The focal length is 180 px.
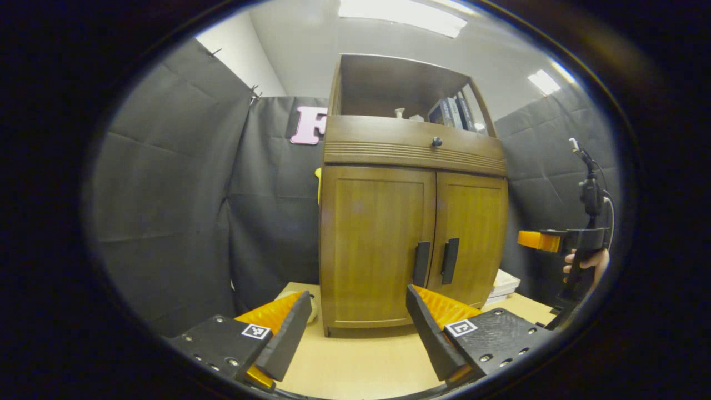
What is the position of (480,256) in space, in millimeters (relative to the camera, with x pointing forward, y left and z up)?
(442, -406, -197)

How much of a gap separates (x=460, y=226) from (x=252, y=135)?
119.2 centimetres

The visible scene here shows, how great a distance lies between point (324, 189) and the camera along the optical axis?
42.9cm

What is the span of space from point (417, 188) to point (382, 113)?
69.6cm

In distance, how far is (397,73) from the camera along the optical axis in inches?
24.54

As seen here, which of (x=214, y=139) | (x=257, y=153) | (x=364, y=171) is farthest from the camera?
(x=257, y=153)

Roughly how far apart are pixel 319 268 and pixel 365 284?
0.437ft

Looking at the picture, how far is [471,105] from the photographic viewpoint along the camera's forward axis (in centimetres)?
58.7

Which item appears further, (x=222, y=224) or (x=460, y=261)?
(x=222, y=224)

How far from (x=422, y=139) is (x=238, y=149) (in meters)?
1.016

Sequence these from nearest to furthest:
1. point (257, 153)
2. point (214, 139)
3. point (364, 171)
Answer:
point (364, 171), point (214, 139), point (257, 153)

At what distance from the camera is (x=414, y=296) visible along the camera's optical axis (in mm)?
127

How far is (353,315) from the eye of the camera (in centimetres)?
43.8

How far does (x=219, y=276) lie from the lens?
2.108 feet

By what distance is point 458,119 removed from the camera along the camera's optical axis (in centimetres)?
60.4

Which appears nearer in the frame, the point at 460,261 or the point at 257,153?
the point at 460,261

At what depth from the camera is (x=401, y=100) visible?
32.26 inches

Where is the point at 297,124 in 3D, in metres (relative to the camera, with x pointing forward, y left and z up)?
(1.050, 0.386, 0.596)

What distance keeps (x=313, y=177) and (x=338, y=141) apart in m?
0.584

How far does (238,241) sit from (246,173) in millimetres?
445

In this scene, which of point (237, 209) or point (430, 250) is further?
point (237, 209)

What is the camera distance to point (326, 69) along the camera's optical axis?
1944 millimetres

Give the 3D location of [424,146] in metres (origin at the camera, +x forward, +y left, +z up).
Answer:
(0.440, -0.193, 0.174)
